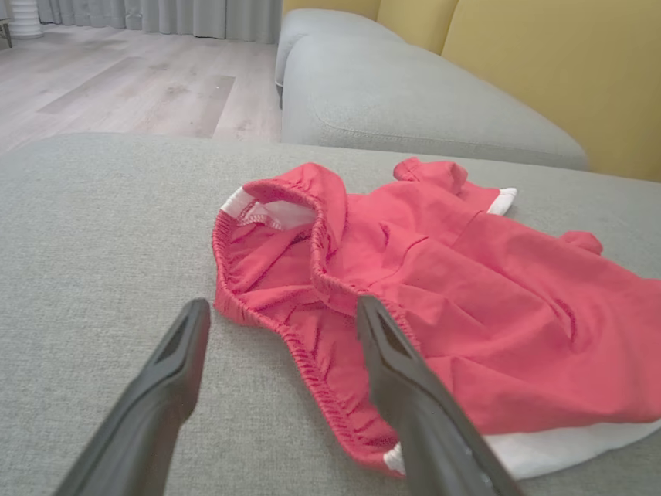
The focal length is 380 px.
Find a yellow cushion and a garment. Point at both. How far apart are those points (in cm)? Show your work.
Yellow cushion: at (416, 1), depth ≈ 176.3 cm
Garment: at (567, 345), depth ≈ 21.4 cm
Difference in the image plane ≈ 144.0 cm
Depth difference = 176.3 − 21.4 = 154.9 cm
Total distance = √(difference in the image plane² + depth difference²) = √(144.0² + 154.9²) = 211.5 cm
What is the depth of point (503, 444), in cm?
17.9
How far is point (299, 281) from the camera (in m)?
0.240
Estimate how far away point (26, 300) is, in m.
0.227
